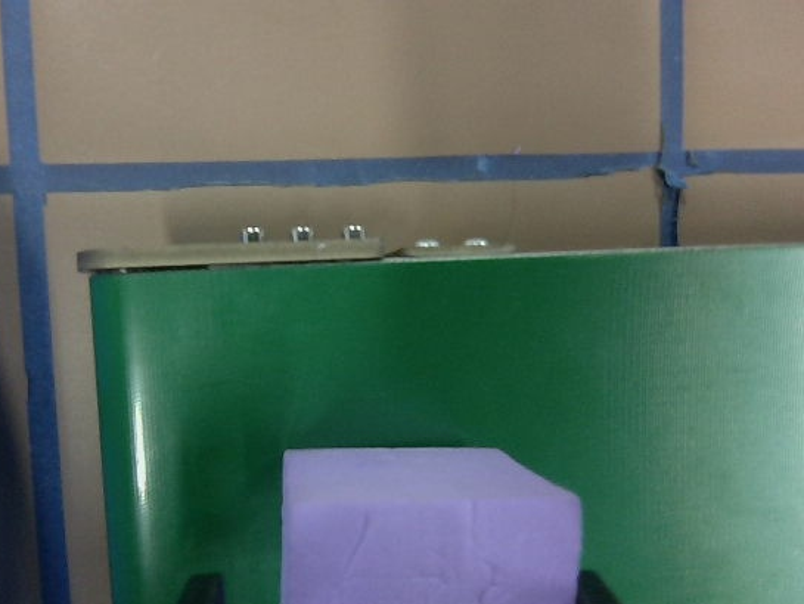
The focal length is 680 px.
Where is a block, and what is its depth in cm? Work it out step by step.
Pixel: (430, 576)
Edges: (281, 578), (577, 578)
Apparent span = 577 − 281 = 296 px
Actual span ≈ 6.2 cm
Distance = focal length × actual span / apparent span = 680 × 6.2 / 296 = 14.2 cm
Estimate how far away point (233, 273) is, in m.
0.180
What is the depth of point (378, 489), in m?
0.148
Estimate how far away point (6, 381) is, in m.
0.241
